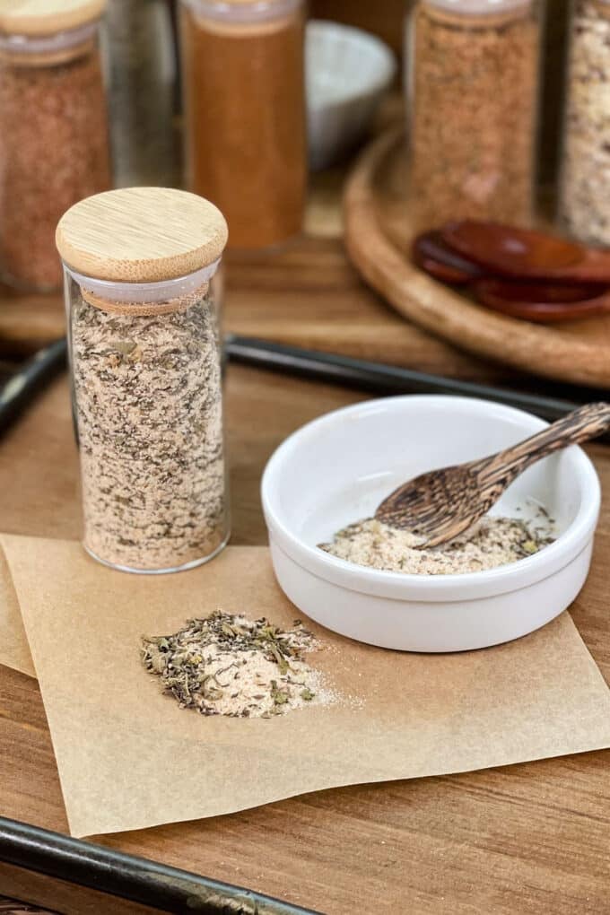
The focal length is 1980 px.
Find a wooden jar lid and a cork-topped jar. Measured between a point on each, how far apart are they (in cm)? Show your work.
Wooden jar lid: at (141, 235), depth ≈ 55.5 cm
Cork-topped jar: at (147, 374), depth ≈ 56.7 cm
Offset in the image plane ≈ 3.8 cm
Depth offset = 56.7 − 55.5 = 1.2 cm
Straight-line distance = √(offset in the image plane² + depth offset²) = √(3.8² + 1.2²) = 4.0 cm
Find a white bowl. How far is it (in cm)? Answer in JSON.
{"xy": [388, 459], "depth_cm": 64.0}
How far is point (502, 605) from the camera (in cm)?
56.3
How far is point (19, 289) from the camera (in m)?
0.78
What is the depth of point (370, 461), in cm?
63.9
